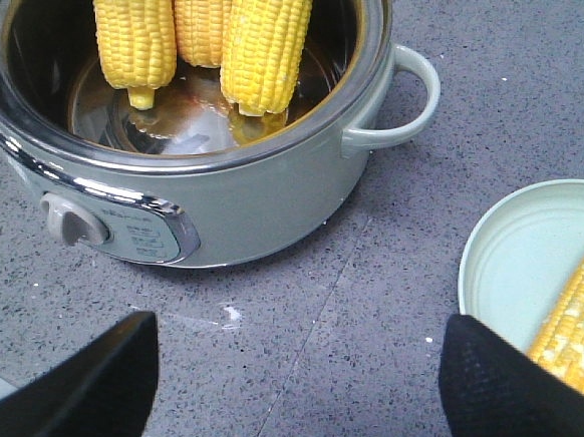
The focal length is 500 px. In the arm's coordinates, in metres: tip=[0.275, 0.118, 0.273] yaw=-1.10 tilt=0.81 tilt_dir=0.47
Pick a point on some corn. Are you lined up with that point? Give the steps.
Corn: at (136, 34)
Spot straight below the gripper: (299, 417)
Offset right in the picture: about -0.103 m
Offset up in the picture: about 0.212 m
Picture right, in the arm's axes = (cos(yaw), sin(yaw)) = (cos(-1.10), sin(-1.10)) = (0.454, -0.891)
Picture up, in the arm's axes = (-sin(yaw), cos(yaw)) = (0.891, 0.454)
Move = offset right * picture right + offset up * picture up = -0.103 * (0.454, -0.891) + 0.212 * (0.891, 0.454) = (0.142, 0.188) m
New position = tip + move = (0.275, 0.118) + (0.142, 0.188) = (0.417, 0.306) m
Length of the move = sqrt(0.142^2 + 0.188^2) = 0.236 m
Lined up (within 0.02 m)? 0.236 >= 0.02, so no
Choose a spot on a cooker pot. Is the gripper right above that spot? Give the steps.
Cooker pot: at (219, 202)
Spot straight below the gripper: (299, 417)
Offset right in the picture: about -0.044 m
Offset up in the picture: about 0.097 m
Picture right, in the arm's axes = (cos(yaw), sin(yaw)) = (cos(-1.10), sin(-1.10)) = (0.454, -0.891)
Picture up, in the arm's axes = (-sin(yaw), cos(yaw)) = (0.891, 0.454)
Move = offset right * picture right + offset up * picture up = -0.044 * (0.454, -0.891) + 0.097 * (0.891, 0.454) = (0.066, 0.083) m
New position = tip + move = (0.275, 0.118) + (0.066, 0.083) = (0.341, 0.201) m
Length of the move = sqrt(0.066^2 + 0.083^2) = 0.106 m
Lined up (within 0.02 m)? 0.106 >= 0.02, so no
